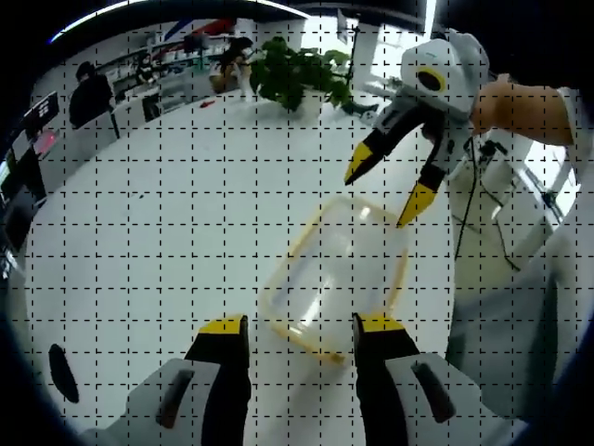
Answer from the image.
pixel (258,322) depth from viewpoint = 7.8 inches
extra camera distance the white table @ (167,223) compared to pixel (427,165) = 4.5 inches
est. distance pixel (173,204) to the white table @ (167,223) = 1.8 inches
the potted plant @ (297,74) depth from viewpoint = 18.5 inches
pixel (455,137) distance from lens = 5.3 inches
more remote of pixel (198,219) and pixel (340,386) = pixel (198,219)
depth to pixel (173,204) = 11.8 inches
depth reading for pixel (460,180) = 89.5 inches
